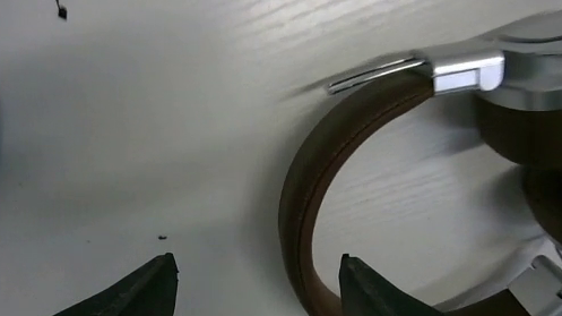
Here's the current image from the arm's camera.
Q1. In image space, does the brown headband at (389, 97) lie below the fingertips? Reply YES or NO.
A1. NO

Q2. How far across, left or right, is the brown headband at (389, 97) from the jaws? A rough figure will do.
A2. 5 cm right

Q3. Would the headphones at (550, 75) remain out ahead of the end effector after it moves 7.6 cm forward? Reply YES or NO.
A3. NO

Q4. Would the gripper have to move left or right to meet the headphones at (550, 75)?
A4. Right

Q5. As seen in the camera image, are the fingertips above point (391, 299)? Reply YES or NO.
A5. YES

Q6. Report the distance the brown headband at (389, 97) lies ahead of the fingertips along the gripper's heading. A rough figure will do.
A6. ~5 cm

